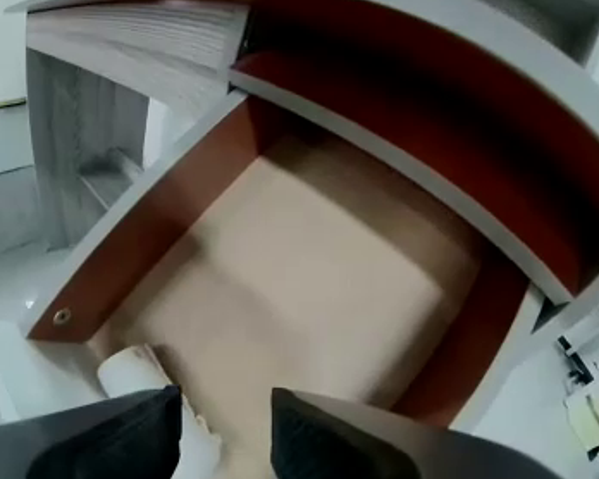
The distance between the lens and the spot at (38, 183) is 447 millimetres.
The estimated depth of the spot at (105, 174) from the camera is 589 millimetres.
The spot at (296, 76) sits 128 millimetres from the camera.
